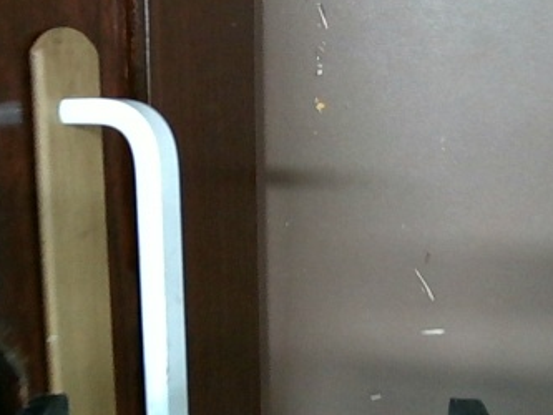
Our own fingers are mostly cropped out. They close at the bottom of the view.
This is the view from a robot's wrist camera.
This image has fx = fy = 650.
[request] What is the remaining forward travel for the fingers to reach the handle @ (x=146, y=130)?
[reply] 20 mm
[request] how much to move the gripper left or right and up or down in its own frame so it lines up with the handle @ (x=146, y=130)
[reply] 32 mm left, 72 mm up
